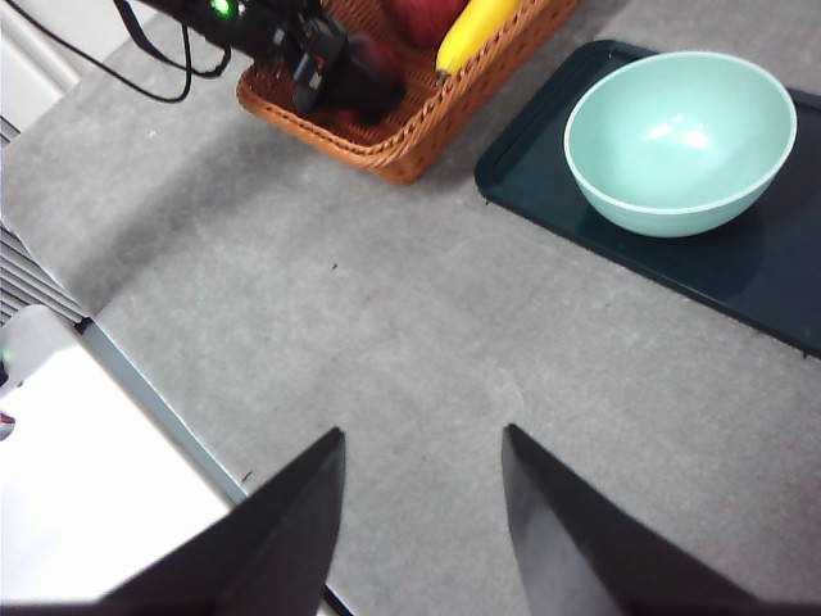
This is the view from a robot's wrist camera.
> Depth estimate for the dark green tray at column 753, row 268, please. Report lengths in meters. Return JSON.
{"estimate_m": 0.332}
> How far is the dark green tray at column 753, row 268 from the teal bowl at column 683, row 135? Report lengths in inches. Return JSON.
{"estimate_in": 4.1}
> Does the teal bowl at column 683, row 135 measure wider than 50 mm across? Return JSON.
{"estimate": true}
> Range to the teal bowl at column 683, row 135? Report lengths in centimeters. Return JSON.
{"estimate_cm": 38.1}
